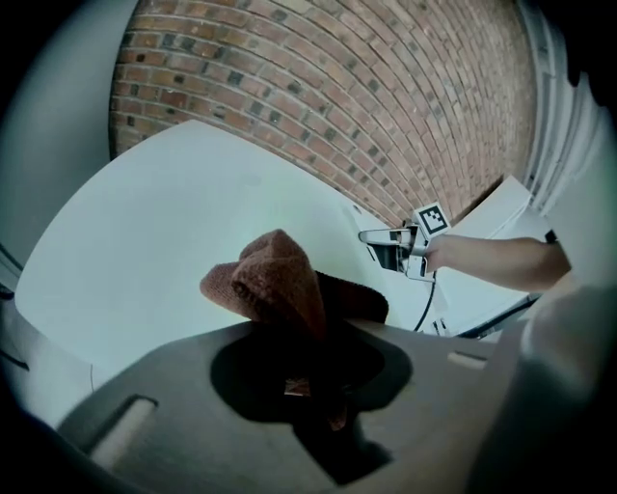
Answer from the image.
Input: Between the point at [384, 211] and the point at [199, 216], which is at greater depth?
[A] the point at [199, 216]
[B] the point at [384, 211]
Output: [B] the point at [384, 211]
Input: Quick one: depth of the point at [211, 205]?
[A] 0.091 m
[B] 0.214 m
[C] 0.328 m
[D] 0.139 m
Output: [B] 0.214 m
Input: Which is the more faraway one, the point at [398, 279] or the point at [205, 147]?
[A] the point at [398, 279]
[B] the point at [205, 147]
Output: [A] the point at [398, 279]
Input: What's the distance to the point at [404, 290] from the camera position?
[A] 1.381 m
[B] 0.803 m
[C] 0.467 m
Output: [C] 0.467 m
